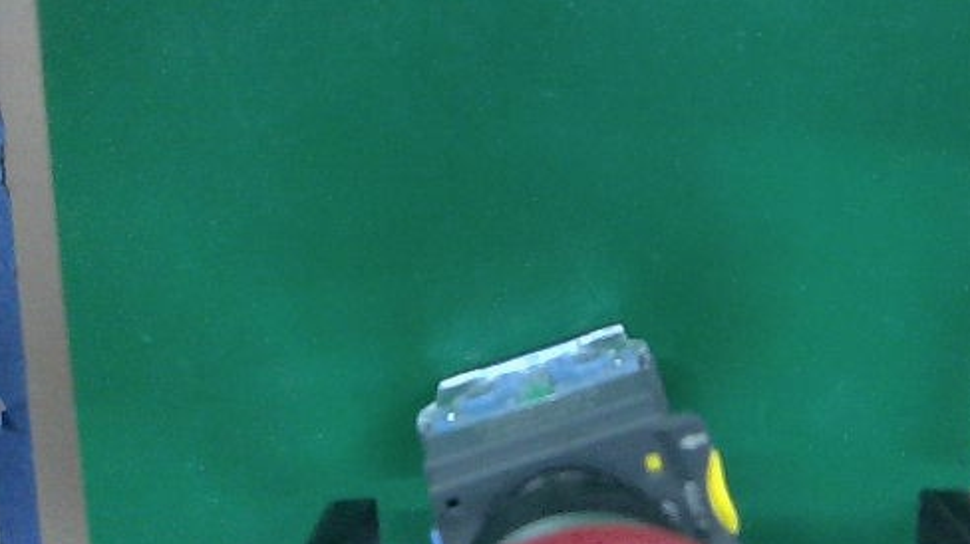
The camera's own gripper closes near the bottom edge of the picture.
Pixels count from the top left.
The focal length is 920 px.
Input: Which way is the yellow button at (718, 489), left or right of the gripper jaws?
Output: Right
